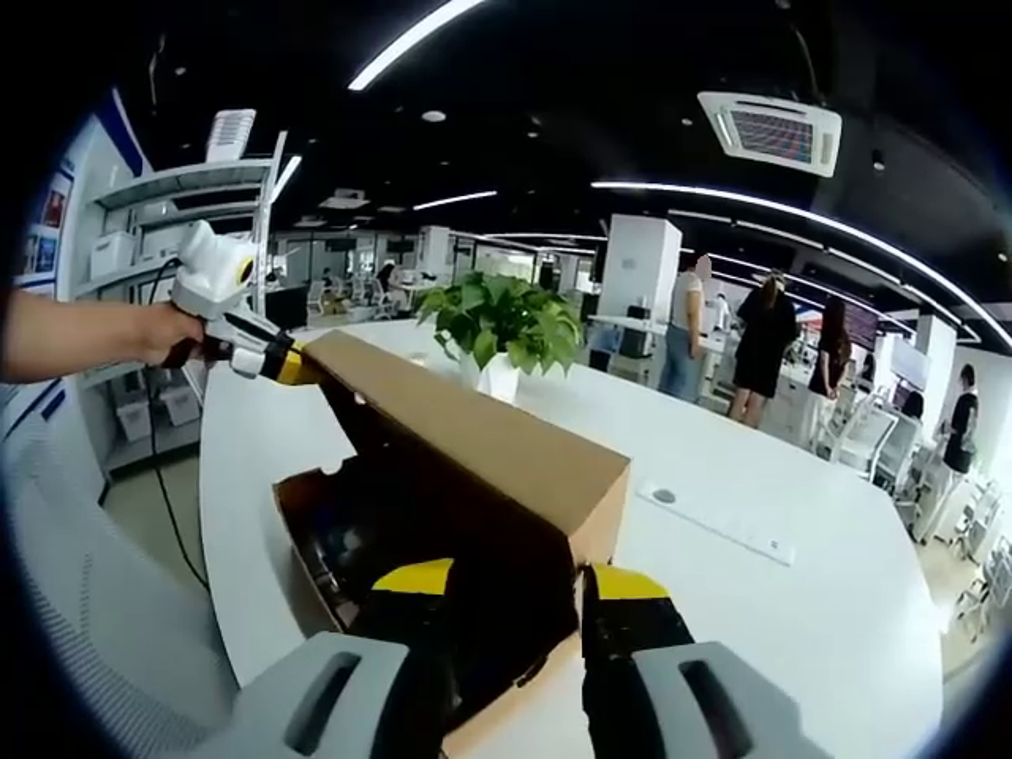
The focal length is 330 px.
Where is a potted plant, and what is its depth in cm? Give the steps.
Location: (508, 324)
Edge pixels: (460, 361), (548, 291)
Span in the image = √((548 - 460)² + (361 - 291)²) = 112 px
Physical span ≈ 25.0 cm
Depth = focal length × physical span / span in the image = 330 × 25.0 / 112 = 73.7 cm
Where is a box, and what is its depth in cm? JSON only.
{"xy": [539, 506], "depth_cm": 10.6}
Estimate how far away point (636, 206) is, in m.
4.64
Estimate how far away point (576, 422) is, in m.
0.74
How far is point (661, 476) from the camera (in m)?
0.56
